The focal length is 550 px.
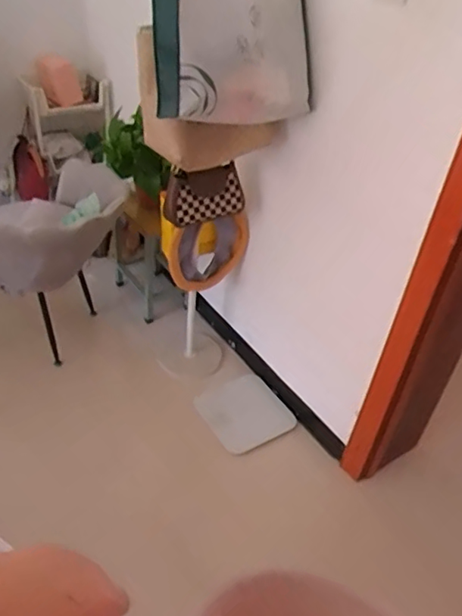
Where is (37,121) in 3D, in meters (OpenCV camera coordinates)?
(-0.832, -0.801, 2.336)

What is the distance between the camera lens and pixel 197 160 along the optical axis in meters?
1.53

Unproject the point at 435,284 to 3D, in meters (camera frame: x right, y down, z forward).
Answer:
(0.463, -0.053, 1.266)

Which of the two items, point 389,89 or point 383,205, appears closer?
point 389,89

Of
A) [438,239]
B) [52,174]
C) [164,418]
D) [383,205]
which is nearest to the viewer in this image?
[438,239]

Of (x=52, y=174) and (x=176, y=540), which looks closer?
(x=176, y=540)

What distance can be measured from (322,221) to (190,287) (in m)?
0.51

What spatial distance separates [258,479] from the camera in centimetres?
199.1

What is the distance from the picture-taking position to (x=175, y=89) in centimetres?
129.0

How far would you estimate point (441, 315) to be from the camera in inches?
51.35

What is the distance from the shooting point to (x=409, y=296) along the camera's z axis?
4.377 ft

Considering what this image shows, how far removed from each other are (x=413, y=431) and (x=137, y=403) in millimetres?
1144

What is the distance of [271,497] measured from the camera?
6.583ft

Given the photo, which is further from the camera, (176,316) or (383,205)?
(176,316)

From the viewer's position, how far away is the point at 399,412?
59.02 inches

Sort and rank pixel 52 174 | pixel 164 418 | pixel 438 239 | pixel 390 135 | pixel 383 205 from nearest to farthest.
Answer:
pixel 438 239 < pixel 390 135 < pixel 383 205 < pixel 164 418 < pixel 52 174

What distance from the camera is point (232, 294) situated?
200.8 cm

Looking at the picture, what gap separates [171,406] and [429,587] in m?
1.25

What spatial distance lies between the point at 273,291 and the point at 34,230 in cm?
86.2

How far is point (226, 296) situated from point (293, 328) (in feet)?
0.98

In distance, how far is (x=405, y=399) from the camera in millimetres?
1482

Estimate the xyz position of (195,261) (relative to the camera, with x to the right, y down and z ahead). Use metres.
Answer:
(-0.123, -0.157, 1.864)

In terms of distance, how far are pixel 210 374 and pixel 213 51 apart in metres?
1.24
